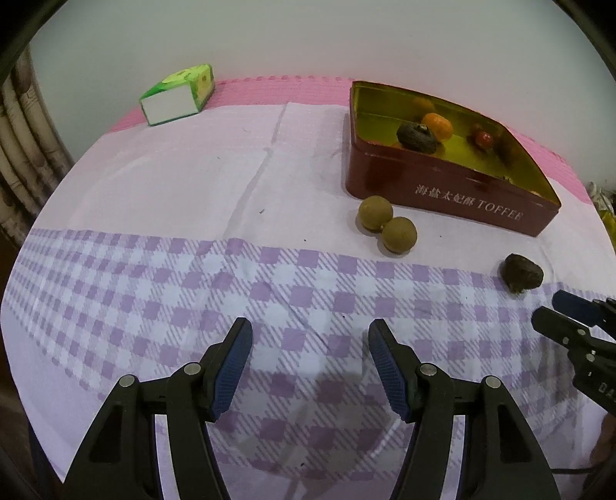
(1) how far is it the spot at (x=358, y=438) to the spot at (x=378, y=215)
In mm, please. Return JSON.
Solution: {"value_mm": 137}
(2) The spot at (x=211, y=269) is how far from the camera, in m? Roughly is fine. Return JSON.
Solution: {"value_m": 0.15}
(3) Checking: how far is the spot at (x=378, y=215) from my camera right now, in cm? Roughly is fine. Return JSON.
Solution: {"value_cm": 15}
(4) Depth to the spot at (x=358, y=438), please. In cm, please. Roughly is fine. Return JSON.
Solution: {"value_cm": 10}
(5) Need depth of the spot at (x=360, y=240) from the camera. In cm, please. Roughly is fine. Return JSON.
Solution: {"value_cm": 16}
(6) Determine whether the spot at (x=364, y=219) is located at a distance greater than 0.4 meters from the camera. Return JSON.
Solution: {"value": false}
